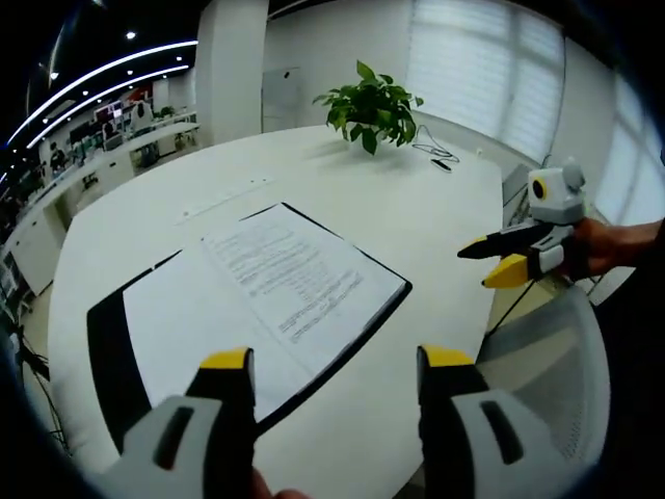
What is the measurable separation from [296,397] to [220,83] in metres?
2.932

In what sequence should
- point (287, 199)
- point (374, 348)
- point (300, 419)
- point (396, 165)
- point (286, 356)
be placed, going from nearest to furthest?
1. point (300, 419)
2. point (286, 356)
3. point (374, 348)
4. point (287, 199)
5. point (396, 165)

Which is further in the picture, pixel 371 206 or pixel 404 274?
pixel 371 206

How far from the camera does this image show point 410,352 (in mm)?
234

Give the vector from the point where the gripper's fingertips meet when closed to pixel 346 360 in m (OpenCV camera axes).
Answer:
(0.010, 0.066, 0.109)

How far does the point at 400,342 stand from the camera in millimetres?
245

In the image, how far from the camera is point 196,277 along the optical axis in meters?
0.282

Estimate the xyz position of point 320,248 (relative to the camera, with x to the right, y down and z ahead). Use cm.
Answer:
(-2.3, -0.1, 34.8)

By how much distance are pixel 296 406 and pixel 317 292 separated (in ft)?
0.487

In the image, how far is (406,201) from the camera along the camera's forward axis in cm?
53.0

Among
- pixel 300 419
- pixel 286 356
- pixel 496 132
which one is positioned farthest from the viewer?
pixel 496 132

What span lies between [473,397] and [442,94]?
2496mm

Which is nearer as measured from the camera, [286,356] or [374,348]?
[286,356]

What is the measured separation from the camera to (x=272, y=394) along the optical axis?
0.180m

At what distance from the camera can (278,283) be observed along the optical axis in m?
0.290

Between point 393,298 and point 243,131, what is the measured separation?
3018 millimetres

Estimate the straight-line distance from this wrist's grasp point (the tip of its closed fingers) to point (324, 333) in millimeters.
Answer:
131

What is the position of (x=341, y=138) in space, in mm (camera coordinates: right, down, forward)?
(32, -557, 1002)

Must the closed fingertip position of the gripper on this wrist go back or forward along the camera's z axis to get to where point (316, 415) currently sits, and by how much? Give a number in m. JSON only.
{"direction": "forward", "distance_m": 0.058}

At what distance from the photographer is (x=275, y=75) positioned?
2.459m

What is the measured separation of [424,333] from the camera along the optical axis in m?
0.255

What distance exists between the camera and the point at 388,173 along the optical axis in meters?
0.670

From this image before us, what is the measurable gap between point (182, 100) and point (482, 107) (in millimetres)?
7226

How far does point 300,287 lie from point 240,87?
292.6 centimetres

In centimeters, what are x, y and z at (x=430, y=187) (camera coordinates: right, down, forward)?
(30.1, -19.5, 62.4)

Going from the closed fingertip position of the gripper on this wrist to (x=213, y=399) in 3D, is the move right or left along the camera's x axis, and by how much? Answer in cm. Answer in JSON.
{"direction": "left", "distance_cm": 4.5}

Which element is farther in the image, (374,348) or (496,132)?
(496,132)
